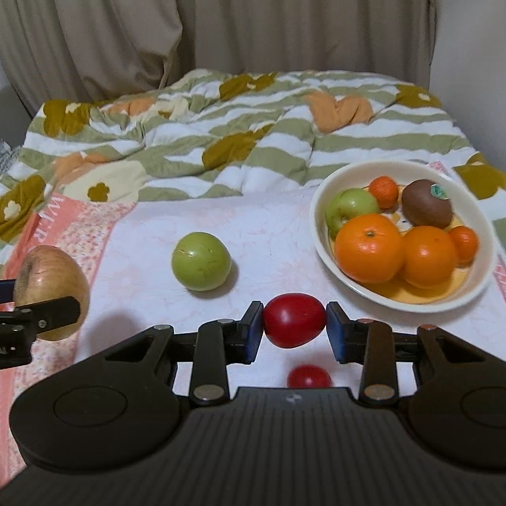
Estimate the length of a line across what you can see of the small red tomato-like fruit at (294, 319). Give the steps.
Physical size: about 2.5 cm
Edge pixels: (292, 293), (297, 346)
Apparent size = sqrt((297 - 292)^2 + (346 - 293)^2) = 53 px
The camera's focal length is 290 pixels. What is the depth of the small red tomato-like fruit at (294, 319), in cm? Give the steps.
Depth = focal length * physical size / apparent size = 290 * 2.5 / 53 = 13.7 cm
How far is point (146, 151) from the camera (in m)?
0.772
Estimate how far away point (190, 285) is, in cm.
24.7
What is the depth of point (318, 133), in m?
0.761
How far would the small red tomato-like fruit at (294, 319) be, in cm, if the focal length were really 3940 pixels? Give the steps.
Depth = focal length * physical size / apparent size = 3940 * 2.5 / 53 = 185.8 cm
